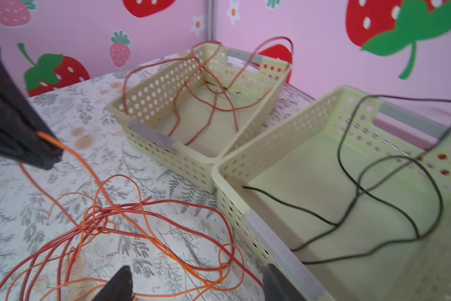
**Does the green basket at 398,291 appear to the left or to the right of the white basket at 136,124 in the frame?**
right

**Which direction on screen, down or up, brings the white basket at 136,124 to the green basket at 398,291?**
down

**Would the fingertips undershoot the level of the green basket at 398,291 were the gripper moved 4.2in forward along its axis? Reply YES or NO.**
NO

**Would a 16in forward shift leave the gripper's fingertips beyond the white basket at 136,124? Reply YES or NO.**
YES

